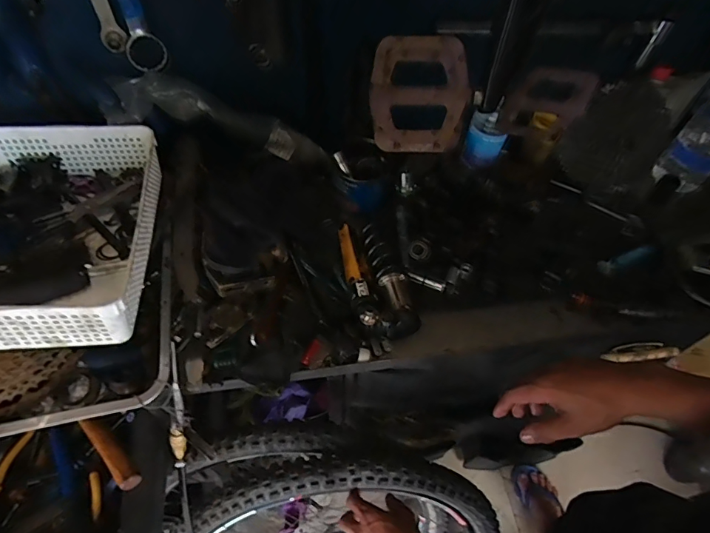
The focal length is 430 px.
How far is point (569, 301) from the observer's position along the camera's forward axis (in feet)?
2.175

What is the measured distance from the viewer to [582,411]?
1.465 feet

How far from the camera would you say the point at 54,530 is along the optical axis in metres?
0.690

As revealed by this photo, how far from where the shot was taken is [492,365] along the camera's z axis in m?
0.687

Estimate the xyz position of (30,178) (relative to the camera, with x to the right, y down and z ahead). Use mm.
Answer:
(-445, -120, 592)

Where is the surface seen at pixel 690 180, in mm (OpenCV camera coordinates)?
(643, -165, 826)

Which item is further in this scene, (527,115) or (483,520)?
(483,520)

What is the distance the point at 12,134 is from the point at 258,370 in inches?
19.22

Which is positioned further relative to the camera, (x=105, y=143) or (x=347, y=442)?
(x=347, y=442)

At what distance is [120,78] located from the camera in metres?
0.613

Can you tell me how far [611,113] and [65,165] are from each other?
35.77 inches

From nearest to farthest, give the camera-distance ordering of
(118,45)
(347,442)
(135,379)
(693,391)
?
(693,391) → (135,379) → (118,45) → (347,442)

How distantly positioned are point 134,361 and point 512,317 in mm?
532

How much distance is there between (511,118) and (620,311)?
335 millimetres

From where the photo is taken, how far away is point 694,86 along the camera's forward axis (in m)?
0.801

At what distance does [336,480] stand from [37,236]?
56.6 centimetres

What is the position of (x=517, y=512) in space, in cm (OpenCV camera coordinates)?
(47.0, 71.2, 124.9)

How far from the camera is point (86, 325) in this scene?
1.489 ft

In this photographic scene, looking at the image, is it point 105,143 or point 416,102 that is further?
point 105,143

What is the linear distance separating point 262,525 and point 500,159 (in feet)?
3.278

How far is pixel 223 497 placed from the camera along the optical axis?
2.396ft

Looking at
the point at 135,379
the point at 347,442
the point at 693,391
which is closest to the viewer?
the point at 693,391

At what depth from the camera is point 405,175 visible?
77.2cm
